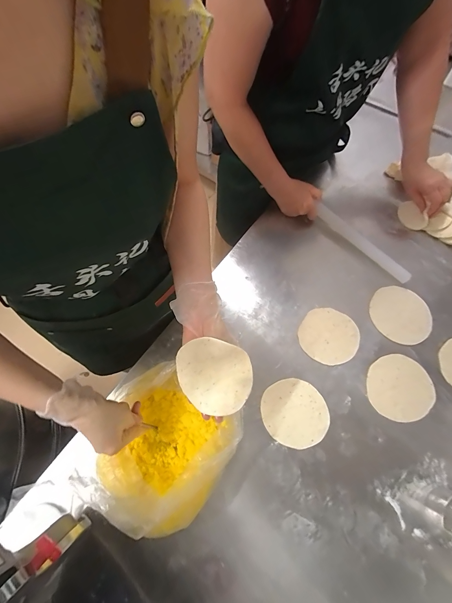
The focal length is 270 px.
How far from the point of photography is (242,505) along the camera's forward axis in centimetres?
46.7

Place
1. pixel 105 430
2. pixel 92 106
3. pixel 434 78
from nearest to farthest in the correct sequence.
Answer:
pixel 92 106 < pixel 105 430 < pixel 434 78

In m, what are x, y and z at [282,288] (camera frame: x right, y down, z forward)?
(0.130, -0.029, 0.615)

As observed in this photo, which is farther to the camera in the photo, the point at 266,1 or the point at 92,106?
the point at 266,1

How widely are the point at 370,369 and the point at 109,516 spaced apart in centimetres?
51.1

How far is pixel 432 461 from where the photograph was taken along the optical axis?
0.477 m

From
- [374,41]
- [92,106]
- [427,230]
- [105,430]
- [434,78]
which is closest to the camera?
[92,106]

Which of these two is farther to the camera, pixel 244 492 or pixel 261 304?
pixel 261 304

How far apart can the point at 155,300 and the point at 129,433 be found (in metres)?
0.223

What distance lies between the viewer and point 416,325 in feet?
1.850

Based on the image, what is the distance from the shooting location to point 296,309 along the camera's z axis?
591 mm

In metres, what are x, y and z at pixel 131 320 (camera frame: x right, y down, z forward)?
(-0.176, 0.036, 0.495)

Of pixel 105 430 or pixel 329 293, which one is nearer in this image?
pixel 105 430

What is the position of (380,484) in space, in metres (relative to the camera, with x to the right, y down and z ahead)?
(0.273, 0.322, 0.471)

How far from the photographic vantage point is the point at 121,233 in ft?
0.941

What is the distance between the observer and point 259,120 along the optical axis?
539 millimetres

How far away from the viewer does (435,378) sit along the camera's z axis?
534 millimetres

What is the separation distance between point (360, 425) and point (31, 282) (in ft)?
1.863

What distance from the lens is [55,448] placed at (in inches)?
26.41

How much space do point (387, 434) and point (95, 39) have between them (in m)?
0.655

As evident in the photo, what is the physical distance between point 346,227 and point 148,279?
481 mm

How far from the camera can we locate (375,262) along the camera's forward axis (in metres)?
0.619

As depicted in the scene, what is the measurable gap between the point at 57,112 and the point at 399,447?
2.177ft
